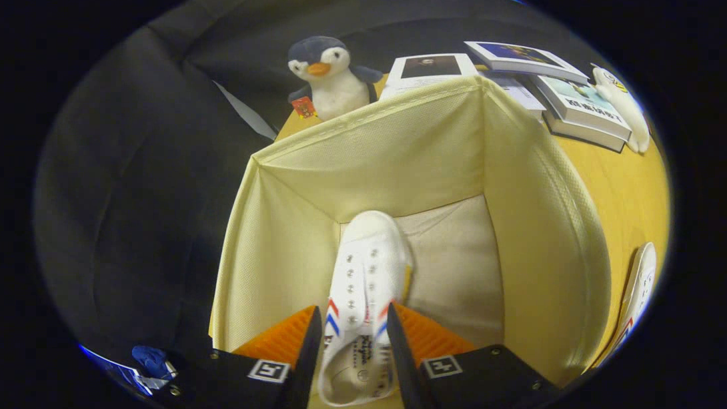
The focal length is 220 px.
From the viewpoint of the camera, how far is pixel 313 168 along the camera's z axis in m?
0.18

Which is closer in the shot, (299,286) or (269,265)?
(269,265)

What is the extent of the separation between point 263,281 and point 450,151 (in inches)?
7.42

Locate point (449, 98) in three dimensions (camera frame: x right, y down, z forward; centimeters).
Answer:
(5.7, -8.1, 12.1)

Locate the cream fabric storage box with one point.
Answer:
(539,241)

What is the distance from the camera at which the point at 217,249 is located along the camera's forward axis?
27.35 inches

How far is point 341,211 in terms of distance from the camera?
0.25m

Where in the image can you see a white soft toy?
(622,108)

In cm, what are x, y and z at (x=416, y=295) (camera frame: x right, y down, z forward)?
(6.1, 11.6, 22.2)

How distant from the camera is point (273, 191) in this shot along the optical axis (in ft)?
0.59

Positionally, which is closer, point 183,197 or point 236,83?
point 183,197

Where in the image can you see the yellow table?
(619, 188)

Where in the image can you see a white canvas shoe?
[367,261]

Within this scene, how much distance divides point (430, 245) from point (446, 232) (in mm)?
26

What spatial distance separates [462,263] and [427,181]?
11.0 cm

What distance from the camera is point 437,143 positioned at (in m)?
0.16

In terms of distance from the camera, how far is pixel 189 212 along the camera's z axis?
0.60 m

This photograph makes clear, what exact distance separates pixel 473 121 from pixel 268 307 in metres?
0.22

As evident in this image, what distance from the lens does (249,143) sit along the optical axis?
2.746 feet

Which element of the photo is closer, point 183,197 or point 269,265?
point 269,265

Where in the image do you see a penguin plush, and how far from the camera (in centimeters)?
(329, 78), 30.7 centimeters

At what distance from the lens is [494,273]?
0.19 metres
